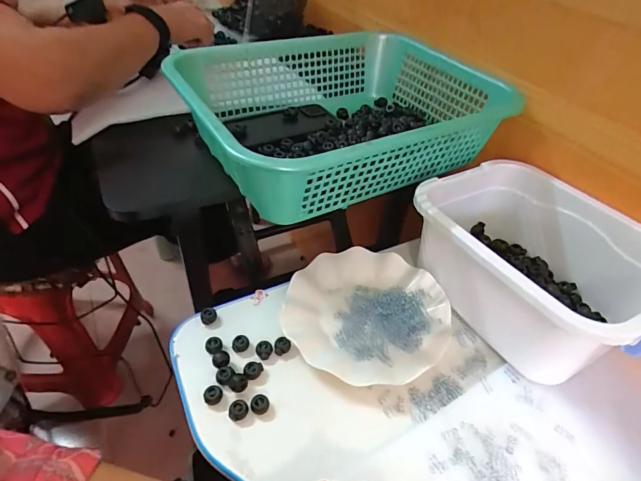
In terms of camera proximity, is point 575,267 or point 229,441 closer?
point 229,441

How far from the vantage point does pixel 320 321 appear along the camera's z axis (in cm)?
44.1

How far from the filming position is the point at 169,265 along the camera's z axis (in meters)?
1.391

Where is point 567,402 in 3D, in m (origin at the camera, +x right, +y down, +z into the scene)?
(0.248, 0.163, 0.390)

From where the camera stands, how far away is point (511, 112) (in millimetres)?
466

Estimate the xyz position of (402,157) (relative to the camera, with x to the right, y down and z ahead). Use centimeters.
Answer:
(9.0, -9.1, 42.3)

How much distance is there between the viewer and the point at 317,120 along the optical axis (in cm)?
58.4

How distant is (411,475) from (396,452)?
0.073ft

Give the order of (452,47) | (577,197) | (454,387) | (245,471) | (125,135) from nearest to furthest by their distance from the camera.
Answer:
(245,471) < (454,387) < (577,197) < (125,135) < (452,47)

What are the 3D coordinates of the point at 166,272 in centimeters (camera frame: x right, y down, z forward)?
(-55.7, 11.7, 140.3)

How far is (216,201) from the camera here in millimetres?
455

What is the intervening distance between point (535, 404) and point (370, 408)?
6.51 inches

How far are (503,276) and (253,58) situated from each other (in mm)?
424

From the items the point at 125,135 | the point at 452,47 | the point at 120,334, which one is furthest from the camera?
the point at 120,334

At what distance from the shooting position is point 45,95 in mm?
464

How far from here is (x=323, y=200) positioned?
1.339 feet

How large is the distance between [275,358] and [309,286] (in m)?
0.098

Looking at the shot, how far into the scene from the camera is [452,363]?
0.425 metres

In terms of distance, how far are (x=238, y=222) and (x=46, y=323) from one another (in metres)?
0.501

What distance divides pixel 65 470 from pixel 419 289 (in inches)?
14.76

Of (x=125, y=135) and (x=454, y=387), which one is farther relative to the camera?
(x=125, y=135)

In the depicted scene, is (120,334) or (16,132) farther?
(120,334)

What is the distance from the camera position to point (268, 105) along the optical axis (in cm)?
59.0
